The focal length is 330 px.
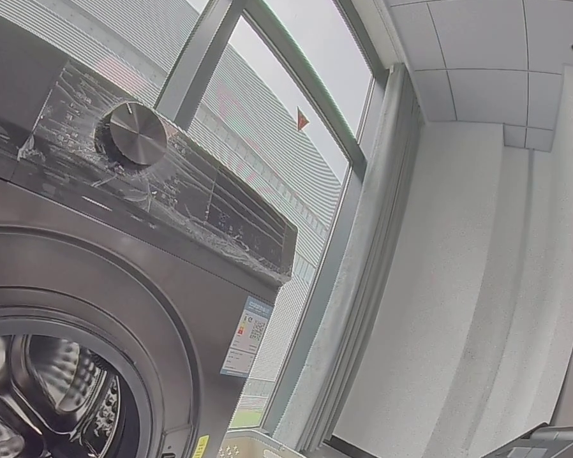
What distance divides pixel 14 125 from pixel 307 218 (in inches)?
75.92

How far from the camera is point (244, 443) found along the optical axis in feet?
2.928

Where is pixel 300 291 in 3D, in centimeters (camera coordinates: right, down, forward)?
(9.3, 39.5, 213.2)

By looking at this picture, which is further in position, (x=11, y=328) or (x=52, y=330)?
(x=52, y=330)

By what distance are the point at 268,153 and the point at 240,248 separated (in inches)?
54.18

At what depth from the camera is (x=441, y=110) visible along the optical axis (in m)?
2.881

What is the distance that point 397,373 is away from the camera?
227.1 cm

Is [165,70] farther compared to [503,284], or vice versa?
[503,284]

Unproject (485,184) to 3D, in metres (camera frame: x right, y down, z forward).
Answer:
(1.574, -0.412, 2.603)

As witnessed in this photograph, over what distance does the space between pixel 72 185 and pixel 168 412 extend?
0.282m

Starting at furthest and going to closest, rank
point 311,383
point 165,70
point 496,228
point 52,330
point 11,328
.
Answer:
point 496,228 > point 311,383 > point 165,70 > point 52,330 > point 11,328

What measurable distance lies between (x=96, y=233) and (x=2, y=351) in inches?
14.14

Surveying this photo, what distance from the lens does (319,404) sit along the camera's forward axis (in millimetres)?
1891

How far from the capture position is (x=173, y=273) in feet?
1.071

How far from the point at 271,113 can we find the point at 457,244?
1709 millimetres

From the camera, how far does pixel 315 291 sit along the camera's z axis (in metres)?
2.216

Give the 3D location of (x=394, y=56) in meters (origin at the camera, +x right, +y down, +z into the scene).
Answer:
(0.853, -1.330, 2.536)

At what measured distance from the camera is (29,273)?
0.703 feet

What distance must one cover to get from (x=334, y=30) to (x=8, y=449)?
2579 millimetres

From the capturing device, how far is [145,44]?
1118 mm

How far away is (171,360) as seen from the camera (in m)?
0.336

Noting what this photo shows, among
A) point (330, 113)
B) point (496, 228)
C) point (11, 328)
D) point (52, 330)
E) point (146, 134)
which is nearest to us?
point (11, 328)

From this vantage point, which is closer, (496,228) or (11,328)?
(11,328)
